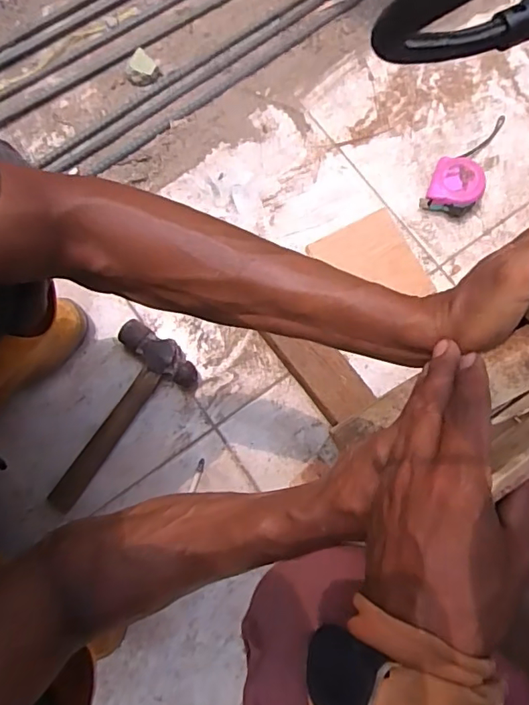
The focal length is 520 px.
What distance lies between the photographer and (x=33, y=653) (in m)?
0.32

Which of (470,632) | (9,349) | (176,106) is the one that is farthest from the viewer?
(176,106)

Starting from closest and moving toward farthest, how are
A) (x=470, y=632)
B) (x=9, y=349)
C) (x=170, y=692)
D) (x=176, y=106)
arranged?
(x=470, y=632), (x=9, y=349), (x=170, y=692), (x=176, y=106)

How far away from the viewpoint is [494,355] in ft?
0.98

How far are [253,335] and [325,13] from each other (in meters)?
0.58

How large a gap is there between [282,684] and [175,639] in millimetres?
393

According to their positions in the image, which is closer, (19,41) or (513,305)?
(513,305)

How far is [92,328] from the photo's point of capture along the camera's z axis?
2.423 ft

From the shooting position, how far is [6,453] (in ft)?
2.26

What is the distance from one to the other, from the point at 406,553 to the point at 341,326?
0.462 feet

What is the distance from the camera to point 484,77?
0.84m

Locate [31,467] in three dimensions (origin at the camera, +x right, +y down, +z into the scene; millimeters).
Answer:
(-309, 152, 684)

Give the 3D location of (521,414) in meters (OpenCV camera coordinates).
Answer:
(0.150, 0.036, 0.301)

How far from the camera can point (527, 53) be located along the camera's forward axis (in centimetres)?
85.4

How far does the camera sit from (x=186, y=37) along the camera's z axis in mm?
864

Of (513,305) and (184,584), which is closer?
(513,305)

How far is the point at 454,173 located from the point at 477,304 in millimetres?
553

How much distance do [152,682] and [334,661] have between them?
1.647 feet

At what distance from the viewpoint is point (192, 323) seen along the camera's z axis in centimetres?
74.3

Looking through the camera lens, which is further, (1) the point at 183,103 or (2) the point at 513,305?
(1) the point at 183,103

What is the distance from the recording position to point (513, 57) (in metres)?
0.85

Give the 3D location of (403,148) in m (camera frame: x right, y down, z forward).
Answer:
(0.219, -0.322, 0.811)

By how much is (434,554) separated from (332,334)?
14.8 centimetres
